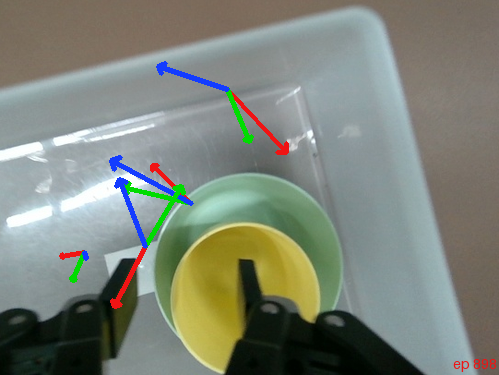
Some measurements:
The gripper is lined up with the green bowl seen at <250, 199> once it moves 0.04 m to the right and 0.02 m up.
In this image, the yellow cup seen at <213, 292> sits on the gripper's right.
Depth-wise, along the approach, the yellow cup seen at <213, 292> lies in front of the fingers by 0.07 m.
